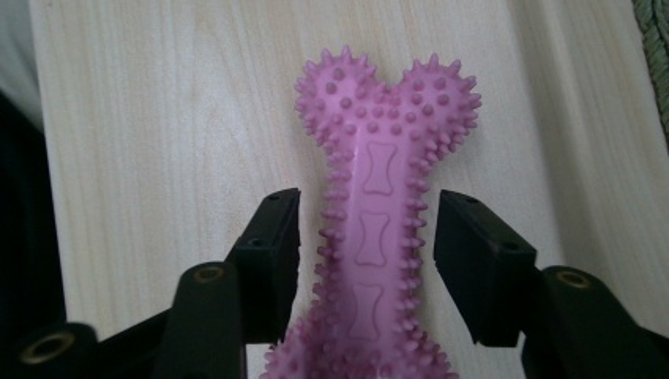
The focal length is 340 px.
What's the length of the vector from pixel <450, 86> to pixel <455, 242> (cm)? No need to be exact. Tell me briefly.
~4 cm

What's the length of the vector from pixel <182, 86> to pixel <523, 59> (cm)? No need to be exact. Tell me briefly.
~13 cm

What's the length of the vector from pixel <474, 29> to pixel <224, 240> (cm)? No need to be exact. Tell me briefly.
~13 cm

